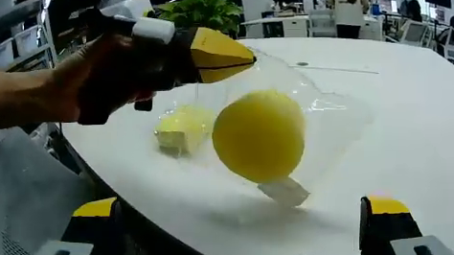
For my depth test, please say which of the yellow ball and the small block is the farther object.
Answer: The farther one is the small block.
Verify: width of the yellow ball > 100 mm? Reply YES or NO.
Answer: NO.
